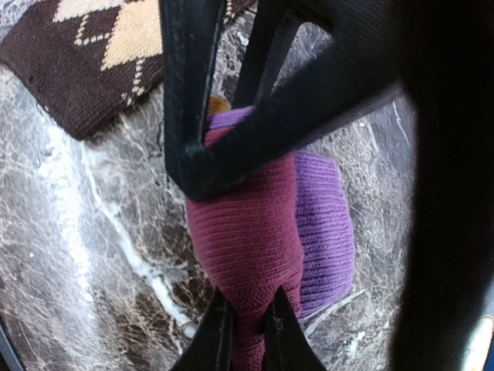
Measured sideways from the fingers, the position of the fabric @ [86, 57] is 5.9 cm left.
From the end effector fingertips to the maroon sock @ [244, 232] it is 2.2 cm.
